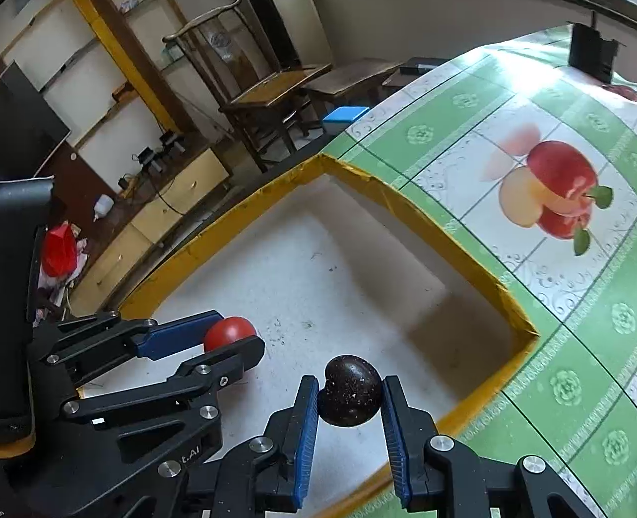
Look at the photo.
In this picture, how far from the camera is the dark round fruit located at (351,391)?
A) 0.03 m
B) 0.10 m
C) 0.05 m

B

In this picture, how far from the camera is the point at (315,134)?
A) 0.45 m
B) 1.81 m
C) 0.90 m
D) 3.62 m

B

In this picture, how far from the camera is the point at (557,260)?
A) 0.03 m
B) 0.02 m
C) 0.15 m
D) 0.07 m

C

In this picture, how far from the camera is the tabletop located at (589,303)?
A) 0.07 m
B) 0.26 m
C) 0.13 m

C

In this picture, how far from the camera is the point at (162,455)?
A) 0.01 m
B) 0.04 m
C) 0.07 m
D) 0.02 m

C

